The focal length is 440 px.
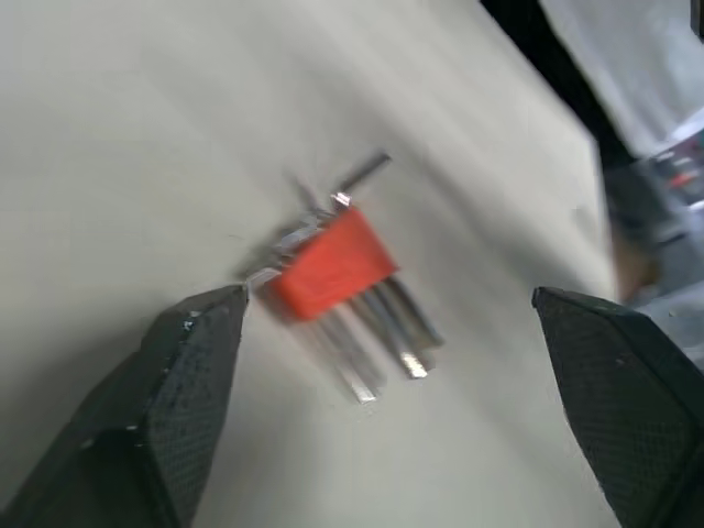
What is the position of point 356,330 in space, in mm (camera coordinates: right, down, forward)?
(1, 22, 147)

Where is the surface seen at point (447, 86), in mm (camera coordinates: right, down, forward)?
(73, -140, 334)

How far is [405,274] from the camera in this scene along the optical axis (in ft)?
0.578

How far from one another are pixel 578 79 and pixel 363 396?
63.5 cm

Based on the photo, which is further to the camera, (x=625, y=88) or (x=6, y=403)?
(x=625, y=88)

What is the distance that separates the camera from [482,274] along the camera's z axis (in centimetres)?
21.7

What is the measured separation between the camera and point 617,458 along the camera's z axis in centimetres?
7.2

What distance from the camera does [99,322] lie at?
3.86 inches

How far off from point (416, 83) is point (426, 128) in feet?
0.169

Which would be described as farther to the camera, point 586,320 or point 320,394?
point 320,394

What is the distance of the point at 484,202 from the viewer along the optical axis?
0.863 feet

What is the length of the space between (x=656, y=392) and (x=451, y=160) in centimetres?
21.9

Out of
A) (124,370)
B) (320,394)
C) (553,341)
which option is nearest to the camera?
(124,370)

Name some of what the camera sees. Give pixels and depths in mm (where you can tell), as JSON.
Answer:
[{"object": "thin metal rod", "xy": [363, 171]}, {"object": "hex key holder", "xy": [331, 262], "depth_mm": 138}]

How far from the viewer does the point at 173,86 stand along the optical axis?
149mm

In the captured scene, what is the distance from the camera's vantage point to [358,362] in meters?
0.140

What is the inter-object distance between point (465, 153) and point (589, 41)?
1.387 feet

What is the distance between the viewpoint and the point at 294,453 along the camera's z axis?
108 millimetres
